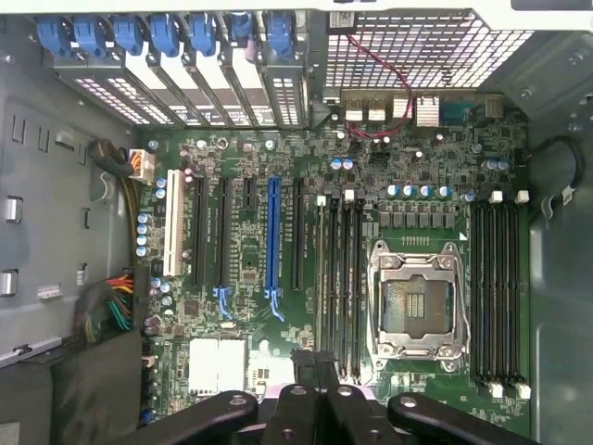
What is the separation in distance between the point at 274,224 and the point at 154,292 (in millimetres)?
112

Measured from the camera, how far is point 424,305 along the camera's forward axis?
292 mm

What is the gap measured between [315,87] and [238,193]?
0.344 feet

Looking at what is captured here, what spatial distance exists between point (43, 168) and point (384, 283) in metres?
0.247

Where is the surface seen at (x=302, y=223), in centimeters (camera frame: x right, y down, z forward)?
(0.6, -0.2, 30.1)

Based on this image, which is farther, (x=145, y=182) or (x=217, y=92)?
(x=145, y=182)

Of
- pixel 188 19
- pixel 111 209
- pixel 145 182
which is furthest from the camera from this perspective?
pixel 145 182

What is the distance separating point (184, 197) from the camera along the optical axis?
310 millimetres

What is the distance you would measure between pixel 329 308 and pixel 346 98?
0.546ft

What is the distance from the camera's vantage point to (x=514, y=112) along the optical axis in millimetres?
299

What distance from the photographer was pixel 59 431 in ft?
0.634

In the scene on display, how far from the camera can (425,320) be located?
0.291m

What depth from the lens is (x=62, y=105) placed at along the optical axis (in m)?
0.225

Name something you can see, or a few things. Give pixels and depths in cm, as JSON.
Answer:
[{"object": "CPU socket", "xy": [411, 300], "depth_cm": 29.3}]

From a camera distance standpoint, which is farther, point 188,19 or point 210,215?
point 210,215

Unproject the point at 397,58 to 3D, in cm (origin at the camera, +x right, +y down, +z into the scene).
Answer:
(6.4, -10.5, 22.7)

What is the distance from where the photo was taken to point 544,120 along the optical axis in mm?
247

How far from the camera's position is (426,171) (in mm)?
301
